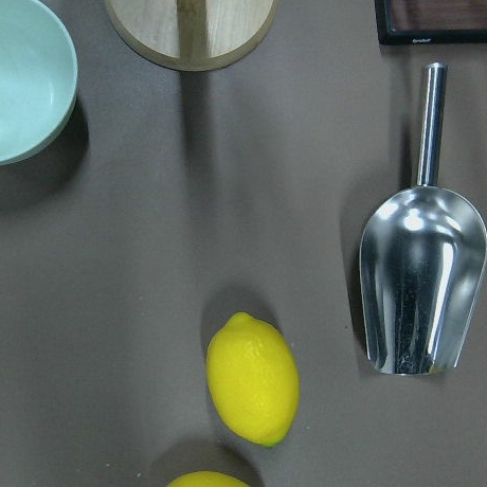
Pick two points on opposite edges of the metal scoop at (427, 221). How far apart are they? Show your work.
Real size ≈ 8.5 cm
Endpoints: (378, 209), (486, 236)
Size in the image = √((486 − 378)² + (236 − 209)²) = 111 px
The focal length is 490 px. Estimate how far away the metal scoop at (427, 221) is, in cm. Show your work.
Depth = focal length × real size ÷ size in the image = 490 × 8.5 ÷ 111 = 37.5 cm
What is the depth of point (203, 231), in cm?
39.7
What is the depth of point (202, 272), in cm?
39.2
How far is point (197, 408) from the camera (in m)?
0.38
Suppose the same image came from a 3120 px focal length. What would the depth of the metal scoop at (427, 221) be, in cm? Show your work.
Depth = focal length × real size ÷ size in the image = 3120 × 8.5 ÷ 111 = 238.9 cm
